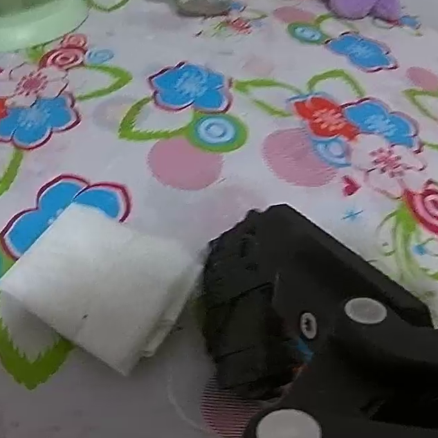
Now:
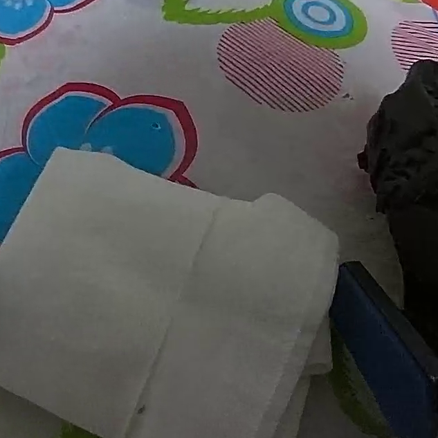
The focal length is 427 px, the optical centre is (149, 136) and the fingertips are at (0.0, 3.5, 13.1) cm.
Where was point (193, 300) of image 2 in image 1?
[116, 265]
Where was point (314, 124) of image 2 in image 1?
[199, 197]
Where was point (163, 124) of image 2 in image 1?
[114, 197]
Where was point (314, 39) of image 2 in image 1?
[208, 148]
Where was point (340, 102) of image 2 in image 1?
[218, 183]
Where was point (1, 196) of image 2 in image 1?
[25, 231]
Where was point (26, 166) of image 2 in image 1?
[40, 217]
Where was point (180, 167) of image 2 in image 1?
[122, 217]
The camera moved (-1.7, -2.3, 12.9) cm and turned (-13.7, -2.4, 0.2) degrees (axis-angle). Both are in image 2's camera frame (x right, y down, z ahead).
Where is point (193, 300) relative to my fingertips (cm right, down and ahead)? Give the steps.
Match in image 1: (116, 265)
Lens distortion: large, but it mostly cancels out here
With the camera's turn undone = (116, 265) rotated by (13.7, 2.4, -0.2) degrees = (135, 159)
Disparity in y = 159 - 300 = -141 px
Pixels from centre = 159 - 136 = 23 px
Depth = (focal length * move down - pixels from centre * move ahead) / disparity = (427 * (-2.3) - 23 * 12.9) / (-141) = (-982.1 - 296.7) / (-141) = -1278.8 / (-141) = 9.1 cm
Right of the camera ≈ 1.0 cm
Down from the camera ≈ 3.7 cm
Offset = (right, down, depth) - fingertips = (1.0, 3.7, 9.1) - (0.0, 3.5, 13.1) = (1.0, 0.2, -4.0) cm
Would closing now pinch that exact spot? maybe
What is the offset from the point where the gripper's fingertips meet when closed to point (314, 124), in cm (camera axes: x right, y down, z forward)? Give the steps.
Match in image 1: (199, 197)
Lens distortion: too large to triangulate
Depth ≈ 15.1 cm
Right of the camera ≈ 6.1 cm
Down from the camera ≈ -0.4 cm
Offset = (right, down, depth) - fingertips = (6.1, -0.4, 15.1) - (0.0, 3.5, 13.1) = (6.1, -3.9, 2.0) cm
Would closing now pinch that exact spot? no
